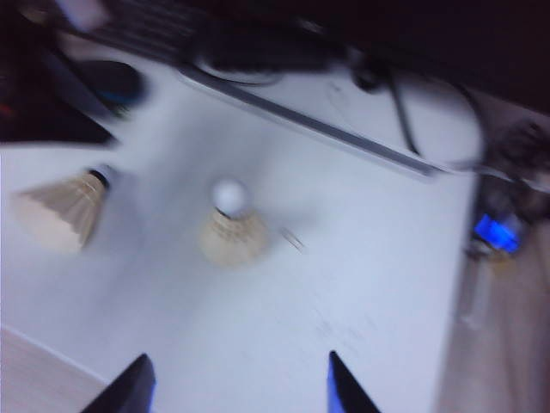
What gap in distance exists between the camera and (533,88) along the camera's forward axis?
345 millimetres

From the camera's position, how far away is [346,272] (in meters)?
0.353

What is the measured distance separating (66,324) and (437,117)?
1.423 ft

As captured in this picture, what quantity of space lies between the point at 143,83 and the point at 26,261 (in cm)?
23.1

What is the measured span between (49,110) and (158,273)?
0.501 ft

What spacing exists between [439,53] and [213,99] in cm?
24.1

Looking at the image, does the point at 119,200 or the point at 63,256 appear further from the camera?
the point at 119,200

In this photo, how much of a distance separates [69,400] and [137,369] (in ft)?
1.034

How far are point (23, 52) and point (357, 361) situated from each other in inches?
12.39

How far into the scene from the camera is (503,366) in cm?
38.0

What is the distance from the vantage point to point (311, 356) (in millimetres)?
314

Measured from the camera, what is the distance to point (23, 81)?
0.226 m

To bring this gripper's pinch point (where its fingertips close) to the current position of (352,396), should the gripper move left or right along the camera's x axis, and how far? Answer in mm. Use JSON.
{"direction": "right", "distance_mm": 24}

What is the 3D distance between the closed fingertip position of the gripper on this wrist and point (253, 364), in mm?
229

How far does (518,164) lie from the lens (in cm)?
45.9

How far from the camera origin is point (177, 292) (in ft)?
1.085

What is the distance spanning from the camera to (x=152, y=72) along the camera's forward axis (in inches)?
18.22

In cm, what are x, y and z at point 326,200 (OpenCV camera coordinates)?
(4.6, -0.4, 39.1)

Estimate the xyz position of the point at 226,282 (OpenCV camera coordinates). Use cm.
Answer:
(-4.6, 6.7, 33.9)

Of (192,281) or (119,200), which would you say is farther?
(119,200)

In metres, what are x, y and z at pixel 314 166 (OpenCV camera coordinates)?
(0.036, -0.041, 0.412)

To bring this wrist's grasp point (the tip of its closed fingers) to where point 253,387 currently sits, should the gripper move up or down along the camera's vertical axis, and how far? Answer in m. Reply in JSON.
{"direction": "down", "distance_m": 0.101}

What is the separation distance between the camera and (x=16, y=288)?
320 mm

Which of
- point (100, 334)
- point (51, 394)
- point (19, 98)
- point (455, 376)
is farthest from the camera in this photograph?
point (455, 376)

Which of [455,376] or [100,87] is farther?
[100,87]

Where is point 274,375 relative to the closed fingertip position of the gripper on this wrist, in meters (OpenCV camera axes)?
(0.005, 0.095, 0.208)

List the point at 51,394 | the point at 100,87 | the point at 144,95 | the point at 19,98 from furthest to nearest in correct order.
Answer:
the point at 144,95
the point at 100,87
the point at 51,394
the point at 19,98
